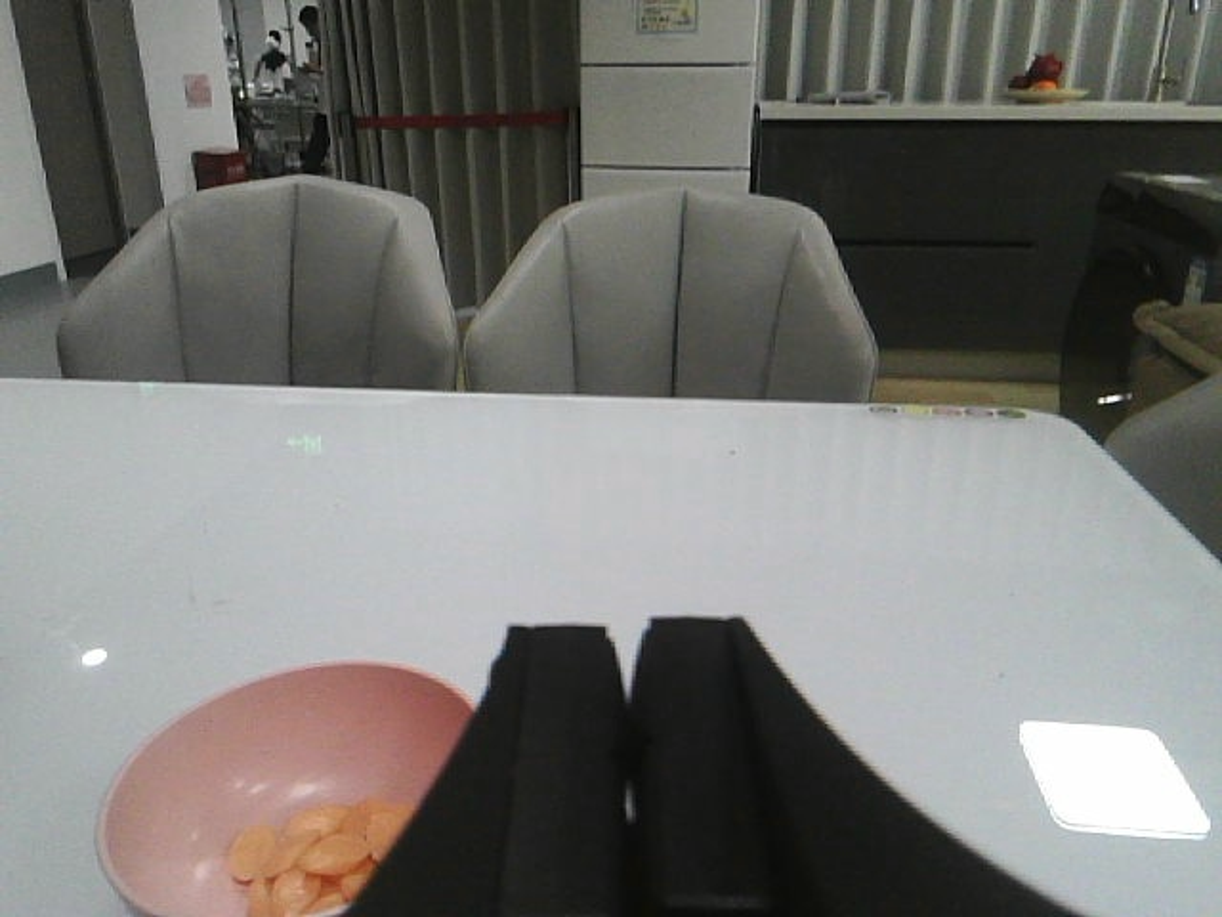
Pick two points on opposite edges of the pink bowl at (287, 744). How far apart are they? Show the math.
Physical span ~ 13.0 cm
Opposite edges: (112, 881), (427, 675)
Span in pixels = sqrt((427 - 112)**2 + (881 - 675)**2) = 376 px
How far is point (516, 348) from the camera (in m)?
1.124
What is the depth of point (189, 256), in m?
1.201
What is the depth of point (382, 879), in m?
0.072
